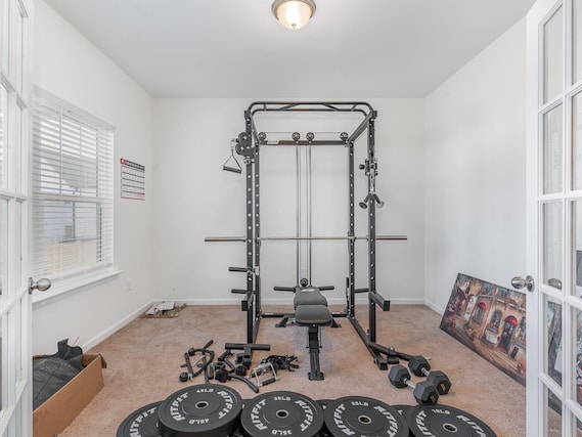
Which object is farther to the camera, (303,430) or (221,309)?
(221,309)

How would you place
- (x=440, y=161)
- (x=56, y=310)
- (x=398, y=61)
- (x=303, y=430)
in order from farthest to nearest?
(x=440, y=161), (x=398, y=61), (x=56, y=310), (x=303, y=430)

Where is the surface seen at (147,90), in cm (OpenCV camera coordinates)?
(-169, -151, 347)

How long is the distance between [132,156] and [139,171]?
20cm

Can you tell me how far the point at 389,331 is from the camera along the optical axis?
2.91 m

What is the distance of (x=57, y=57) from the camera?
7.23 ft

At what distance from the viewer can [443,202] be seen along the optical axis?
130 inches

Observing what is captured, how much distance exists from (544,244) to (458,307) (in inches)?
74.5

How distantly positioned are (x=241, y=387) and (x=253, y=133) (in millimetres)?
2036

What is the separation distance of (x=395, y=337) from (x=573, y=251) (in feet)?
6.54

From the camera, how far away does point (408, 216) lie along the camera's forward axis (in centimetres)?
368

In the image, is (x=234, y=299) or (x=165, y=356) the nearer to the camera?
(x=165, y=356)

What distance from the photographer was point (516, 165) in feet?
7.67

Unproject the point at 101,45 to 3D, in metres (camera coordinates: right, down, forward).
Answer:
(-1.64, -1.50, 2.55)

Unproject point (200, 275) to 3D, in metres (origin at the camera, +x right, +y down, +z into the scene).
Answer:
(-1.14, 0.73, 3.72)

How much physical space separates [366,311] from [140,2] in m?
3.55

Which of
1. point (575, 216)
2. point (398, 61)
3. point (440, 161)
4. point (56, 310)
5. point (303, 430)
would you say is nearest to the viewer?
point (575, 216)

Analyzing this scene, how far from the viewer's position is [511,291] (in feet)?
7.76

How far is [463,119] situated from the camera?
2.93 meters

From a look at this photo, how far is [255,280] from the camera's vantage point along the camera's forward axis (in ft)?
9.74

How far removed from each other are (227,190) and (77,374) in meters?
2.34

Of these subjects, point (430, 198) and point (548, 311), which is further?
point (430, 198)

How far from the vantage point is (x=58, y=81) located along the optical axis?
87.5 inches
